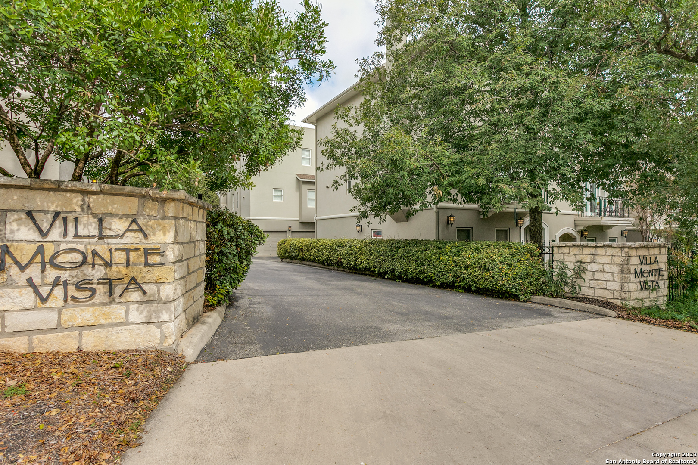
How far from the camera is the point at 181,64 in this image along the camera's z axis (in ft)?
14.1

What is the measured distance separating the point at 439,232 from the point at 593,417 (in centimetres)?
1118

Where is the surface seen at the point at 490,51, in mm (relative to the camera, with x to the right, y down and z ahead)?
(4155, -5331, 10742)

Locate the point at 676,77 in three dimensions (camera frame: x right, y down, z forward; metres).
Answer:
(8.09, -3.84, 9.04)

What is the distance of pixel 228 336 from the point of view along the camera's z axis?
540cm

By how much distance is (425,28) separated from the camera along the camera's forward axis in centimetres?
1085

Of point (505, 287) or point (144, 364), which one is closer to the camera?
point (144, 364)

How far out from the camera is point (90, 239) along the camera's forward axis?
392cm

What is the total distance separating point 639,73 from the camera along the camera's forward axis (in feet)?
28.6

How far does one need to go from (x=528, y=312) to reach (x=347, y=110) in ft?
27.4

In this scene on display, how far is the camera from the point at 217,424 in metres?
3.01

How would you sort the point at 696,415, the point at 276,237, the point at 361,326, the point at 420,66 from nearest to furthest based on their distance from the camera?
the point at 696,415
the point at 361,326
the point at 420,66
the point at 276,237

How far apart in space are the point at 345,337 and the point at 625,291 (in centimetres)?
607

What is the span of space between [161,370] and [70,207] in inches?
76.8

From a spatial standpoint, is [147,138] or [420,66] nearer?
[147,138]

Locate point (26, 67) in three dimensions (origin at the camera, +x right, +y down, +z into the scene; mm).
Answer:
(-3599, -1842, 4090)

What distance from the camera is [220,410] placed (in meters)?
3.24

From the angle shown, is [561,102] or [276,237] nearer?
[561,102]

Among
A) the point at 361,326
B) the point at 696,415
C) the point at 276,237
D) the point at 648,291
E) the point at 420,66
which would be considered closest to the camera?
the point at 696,415

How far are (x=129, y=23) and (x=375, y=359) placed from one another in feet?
15.3

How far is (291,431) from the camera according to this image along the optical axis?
2.94 meters

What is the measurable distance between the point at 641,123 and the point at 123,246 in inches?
438

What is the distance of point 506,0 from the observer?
10.0 meters
